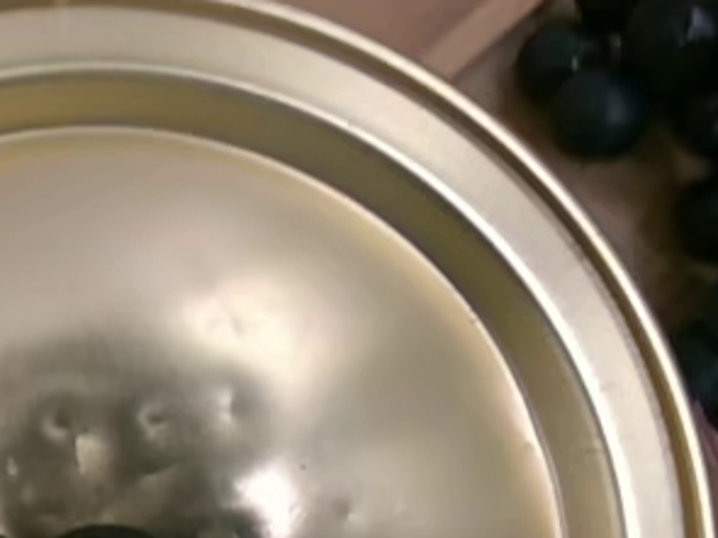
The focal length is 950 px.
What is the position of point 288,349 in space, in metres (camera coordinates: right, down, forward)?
(-0.012, 0.013, 0.152)

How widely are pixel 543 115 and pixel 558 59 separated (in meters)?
0.020

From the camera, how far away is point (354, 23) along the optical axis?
25.4 cm

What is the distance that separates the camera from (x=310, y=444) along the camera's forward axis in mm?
150

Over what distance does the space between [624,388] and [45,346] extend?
9.1 cm

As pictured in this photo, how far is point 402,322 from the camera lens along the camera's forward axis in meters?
0.156

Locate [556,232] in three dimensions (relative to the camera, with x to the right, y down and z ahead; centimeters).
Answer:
(3.0, -0.5, 15.4)

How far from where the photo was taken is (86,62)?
14.5 cm

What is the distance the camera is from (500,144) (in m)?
0.154

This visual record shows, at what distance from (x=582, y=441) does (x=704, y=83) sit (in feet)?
0.308

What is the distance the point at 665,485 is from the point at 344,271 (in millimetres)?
60

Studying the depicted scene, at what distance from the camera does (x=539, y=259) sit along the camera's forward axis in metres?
0.154

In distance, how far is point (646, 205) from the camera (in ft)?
0.805

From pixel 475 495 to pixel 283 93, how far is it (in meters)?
0.071

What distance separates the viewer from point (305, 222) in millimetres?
155

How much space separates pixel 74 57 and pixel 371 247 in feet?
0.182

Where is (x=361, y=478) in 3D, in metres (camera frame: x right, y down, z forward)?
(0.000, 0.034, 0.151)

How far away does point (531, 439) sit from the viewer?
0.157 metres
